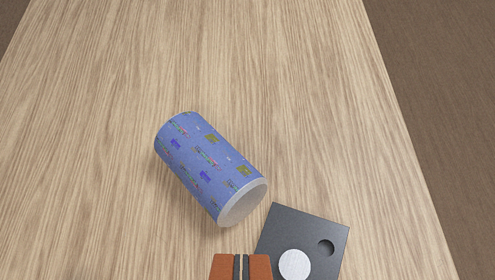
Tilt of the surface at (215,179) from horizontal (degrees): 14
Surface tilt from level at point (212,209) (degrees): 57
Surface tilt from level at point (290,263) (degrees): 0
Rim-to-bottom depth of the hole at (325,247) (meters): 0.011
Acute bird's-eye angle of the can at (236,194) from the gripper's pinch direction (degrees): 47
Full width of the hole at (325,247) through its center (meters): 0.016
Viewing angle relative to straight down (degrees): 30
